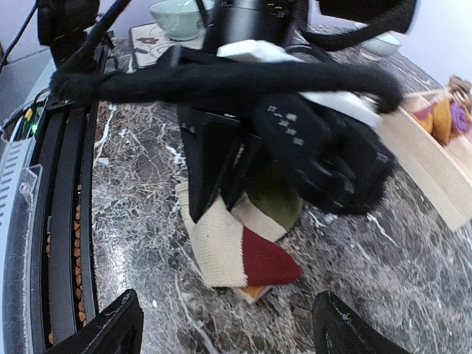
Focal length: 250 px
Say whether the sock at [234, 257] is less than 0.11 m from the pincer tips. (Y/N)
Y

